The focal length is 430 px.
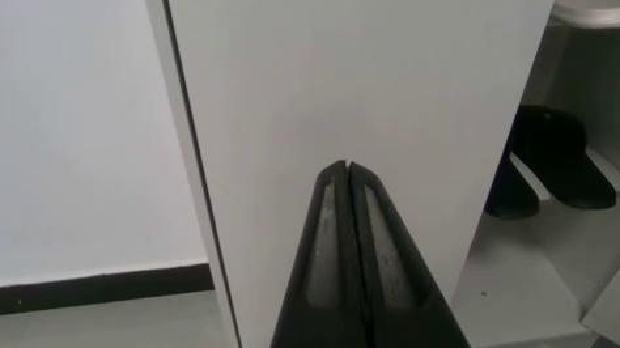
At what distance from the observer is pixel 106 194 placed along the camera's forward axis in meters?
0.623

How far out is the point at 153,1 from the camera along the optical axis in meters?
0.212

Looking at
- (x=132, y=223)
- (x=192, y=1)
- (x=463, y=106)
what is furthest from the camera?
(x=132, y=223)

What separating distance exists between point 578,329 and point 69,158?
0.727m

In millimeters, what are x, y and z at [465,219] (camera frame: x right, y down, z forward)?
(132, 39, 364)

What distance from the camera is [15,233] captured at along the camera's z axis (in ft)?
2.108

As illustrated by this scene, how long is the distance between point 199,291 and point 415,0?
65.1 cm

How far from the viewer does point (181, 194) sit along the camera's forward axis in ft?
2.100

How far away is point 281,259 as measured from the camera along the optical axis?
13.63 inches

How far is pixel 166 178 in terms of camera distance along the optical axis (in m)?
0.623

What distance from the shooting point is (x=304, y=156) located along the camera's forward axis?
0.288 m

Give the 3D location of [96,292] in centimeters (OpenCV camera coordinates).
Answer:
(-36.4, 20.2, 72.2)

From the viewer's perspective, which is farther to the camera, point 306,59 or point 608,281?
point 608,281

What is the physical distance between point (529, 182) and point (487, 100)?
0.244 m

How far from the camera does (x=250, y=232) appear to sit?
32.0 centimetres

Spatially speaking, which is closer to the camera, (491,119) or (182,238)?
(491,119)

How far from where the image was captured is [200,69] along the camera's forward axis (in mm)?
237

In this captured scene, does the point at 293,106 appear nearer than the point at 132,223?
Yes

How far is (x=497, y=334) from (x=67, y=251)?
0.655m

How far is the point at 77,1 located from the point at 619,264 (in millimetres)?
695

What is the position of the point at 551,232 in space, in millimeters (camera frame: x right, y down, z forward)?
(366, 89, 644)

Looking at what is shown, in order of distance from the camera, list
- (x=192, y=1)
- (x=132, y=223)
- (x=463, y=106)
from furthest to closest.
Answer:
1. (x=132, y=223)
2. (x=463, y=106)
3. (x=192, y=1)

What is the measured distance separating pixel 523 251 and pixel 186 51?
620 mm
